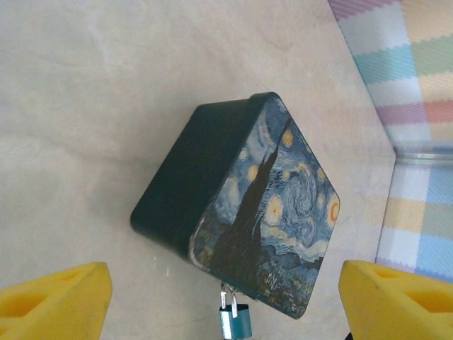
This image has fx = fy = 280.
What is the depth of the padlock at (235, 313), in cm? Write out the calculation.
Physical size ≈ 2.4 cm
Edge pixels: (220, 315), (249, 312)
Size in the image = √((249 − 220)² + (315 − 312)²) = 29 px
Distance = focal length × physical size / size in the image = 280 × 2.4 / 29 = 23.2 cm
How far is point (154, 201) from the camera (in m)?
0.196
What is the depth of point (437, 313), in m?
0.060
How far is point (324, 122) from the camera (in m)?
0.425
